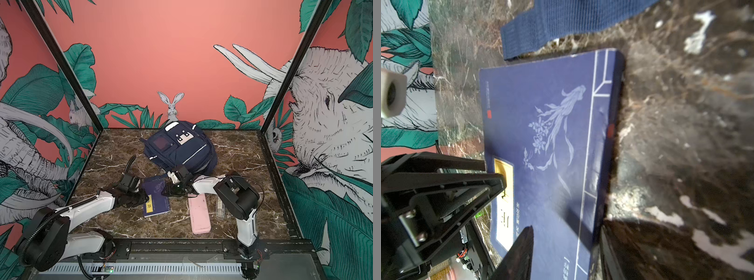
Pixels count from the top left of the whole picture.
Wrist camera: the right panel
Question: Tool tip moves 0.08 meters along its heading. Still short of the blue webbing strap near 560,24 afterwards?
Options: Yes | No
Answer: No

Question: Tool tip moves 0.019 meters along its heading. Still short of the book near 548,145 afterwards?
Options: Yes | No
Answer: Yes

